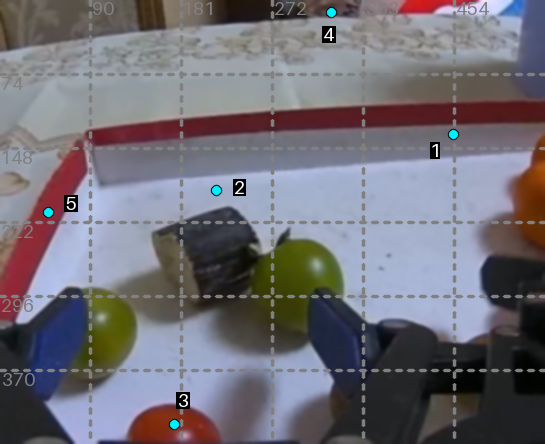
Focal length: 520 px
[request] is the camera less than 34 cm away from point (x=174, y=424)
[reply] yes
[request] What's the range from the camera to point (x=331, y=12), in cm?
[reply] That's 99.4 cm.
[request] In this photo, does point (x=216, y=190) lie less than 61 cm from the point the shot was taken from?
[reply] yes
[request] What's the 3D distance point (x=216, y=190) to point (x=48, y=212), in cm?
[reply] 9.4 cm or so.
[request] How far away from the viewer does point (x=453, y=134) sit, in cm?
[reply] It's roughly 29.5 cm from the lens.
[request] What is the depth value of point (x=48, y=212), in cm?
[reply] Around 22.2 cm.
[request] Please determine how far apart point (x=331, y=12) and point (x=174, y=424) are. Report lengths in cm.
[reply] Just about 98.9 cm.
